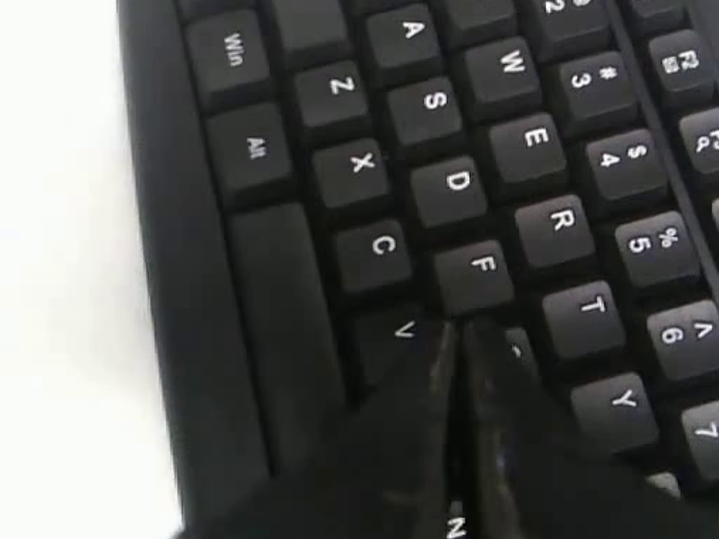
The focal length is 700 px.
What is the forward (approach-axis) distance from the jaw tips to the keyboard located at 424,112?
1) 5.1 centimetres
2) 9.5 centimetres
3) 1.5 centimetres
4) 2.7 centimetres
1)
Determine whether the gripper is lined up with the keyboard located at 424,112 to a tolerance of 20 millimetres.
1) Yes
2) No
2)
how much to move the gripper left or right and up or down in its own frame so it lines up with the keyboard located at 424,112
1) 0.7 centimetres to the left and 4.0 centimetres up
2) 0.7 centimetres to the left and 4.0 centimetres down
1)
